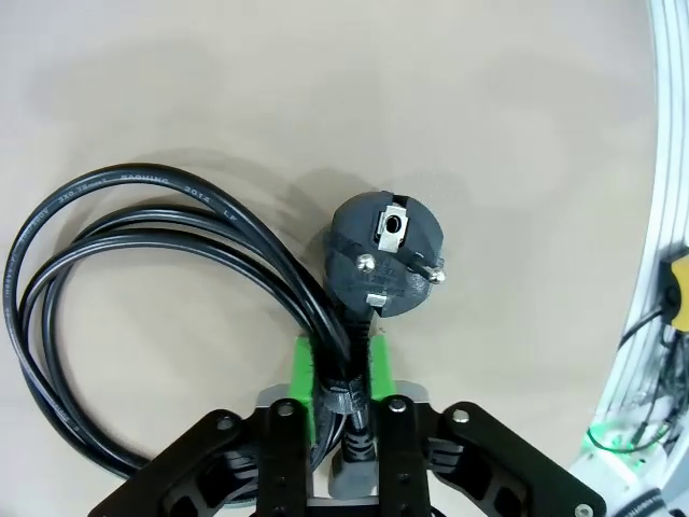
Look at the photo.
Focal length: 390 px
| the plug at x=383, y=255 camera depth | 4.3 inches. |
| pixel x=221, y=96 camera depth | 4.7 inches. |
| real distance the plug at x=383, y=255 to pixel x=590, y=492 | 3.4 inches. |
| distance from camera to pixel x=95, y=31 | 4.1 inches. |
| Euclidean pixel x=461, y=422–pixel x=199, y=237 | 4.0 inches. |
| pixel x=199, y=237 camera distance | 5.0 inches. |
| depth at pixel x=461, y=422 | 3.9 inches. |
